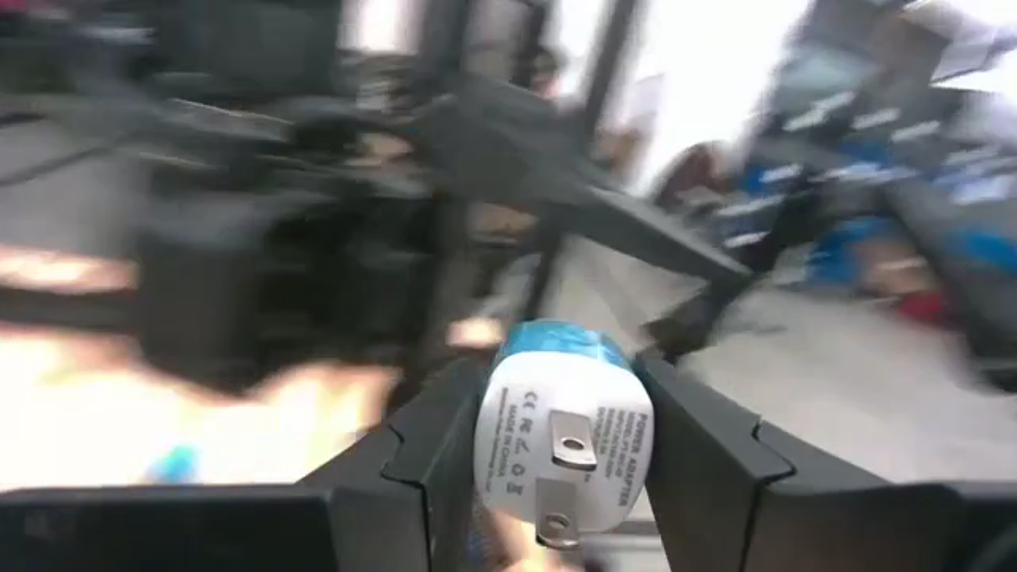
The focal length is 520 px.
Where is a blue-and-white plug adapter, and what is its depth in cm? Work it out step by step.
Pixel: (563, 439)
Edge pixels: (480, 415), (648, 457)
Apparent size = √((648 - 480)² + (457 - 415)²) = 173 px
Real size ≈ 2.9 cm
Depth = focal length · real size / apparent size = 520 · 2.9 / 173 = 8.7 cm
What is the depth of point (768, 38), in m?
3.195
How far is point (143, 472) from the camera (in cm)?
48.2
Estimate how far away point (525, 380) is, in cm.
8.7
